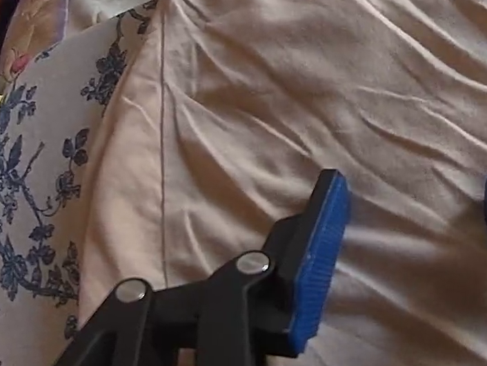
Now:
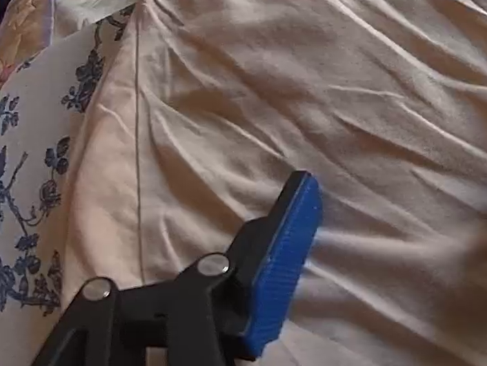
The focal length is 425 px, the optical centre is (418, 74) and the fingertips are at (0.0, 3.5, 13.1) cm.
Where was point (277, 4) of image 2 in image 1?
[307, 3]
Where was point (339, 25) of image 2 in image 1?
[368, 26]
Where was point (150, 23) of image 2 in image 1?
[175, 17]
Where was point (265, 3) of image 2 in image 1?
[294, 2]
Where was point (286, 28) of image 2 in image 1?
[316, 28]
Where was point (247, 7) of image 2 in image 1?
[276, 6]
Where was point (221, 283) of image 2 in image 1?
[260, 281]
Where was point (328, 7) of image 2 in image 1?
[357, 8]
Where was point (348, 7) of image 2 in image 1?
[377, 9]
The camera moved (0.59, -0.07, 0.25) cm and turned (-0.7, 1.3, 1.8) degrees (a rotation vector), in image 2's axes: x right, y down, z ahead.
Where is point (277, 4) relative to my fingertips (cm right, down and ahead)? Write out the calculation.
Match in image 1: (307, 3)
Lens distortion: too large to triangulate
Depth ≈ 14.9 cm
Right of the camera ≈ -5.2 cm
Down from the camera ≈ -2.6 cm
Offset = (right, down, depth) - fingertips = (-5.2, -2.6, 14.9) - (0.0, 3.5, 13.1) = (-5.2, -6.1, 1.8) cm
Between the fingers? no
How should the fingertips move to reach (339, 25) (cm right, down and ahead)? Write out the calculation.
Match in image 1: (368, 26)
Lens distortion: small
With the camera's turn undone = (368, 26) rotated by (0.7, -1.3, -1.8) degrees = (357, 22)
Shift in x = 357 - 339 = 18 px
Pixels from centre = 357 - 418 = -61 px
Depth = (focal length · move right - pixels from centre · move ahead) / shift = (425 · 0.59 - (-61) · 0.25) / 18 = (250.75 - (-15.25)) / 18 = 266 / 18 = 14.8 cm
Right of the camera = (x - centre x) · depth / focal length = (339 - 418) · 14.8 / 425 = -2.8 cm
Down from the camera = (y - centre y) · depth / focal length = (25 - 74) · 14.8 / 425 = -1.7 cm
Offset = (right, down, depth) - fingertips = (-2.8, -1.7, 14.8) - (0.0, 3.5, 13.1) = (-2.8, -5.2, 1.7) cm
Between the fingers? no
